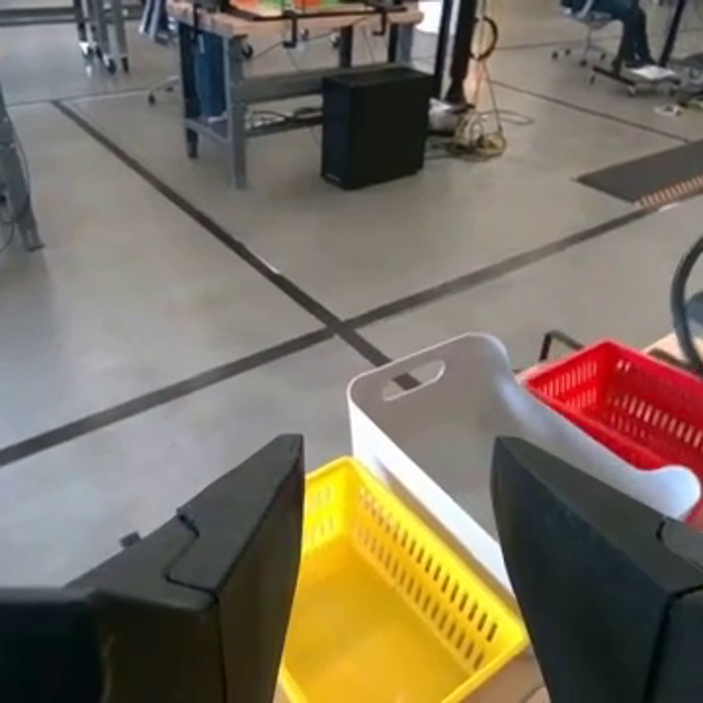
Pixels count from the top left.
the yellow basket seen at (407, 633) depth along approach from fingertips: 19.4 centimetres.
Fingers up or down in cam image for the yellow basket seen at (407, 633): Down.
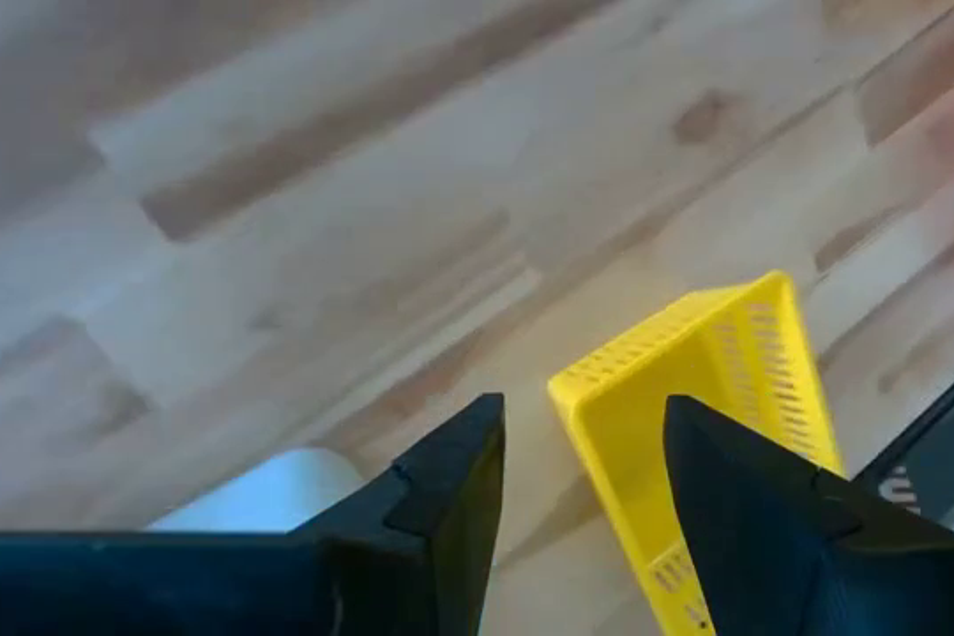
the yellow basket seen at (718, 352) depth along approach from fingertips: 17.9 centimetres.
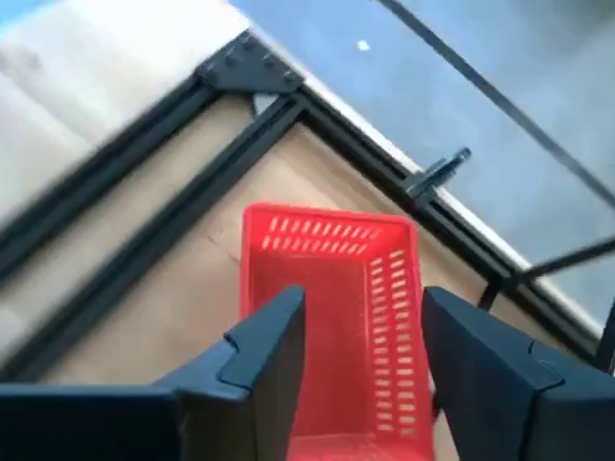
the red basket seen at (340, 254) depth along approach from fingertips: 19.5 centimetres.
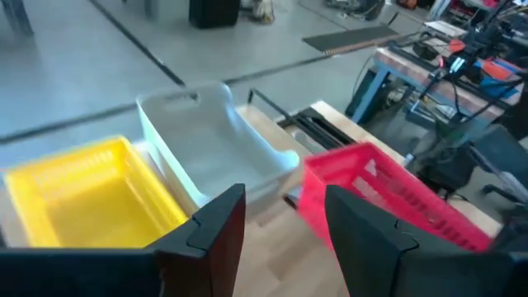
the red basket seen at (355, 167) depth along approach from fingertips: 16.1 centimetres.
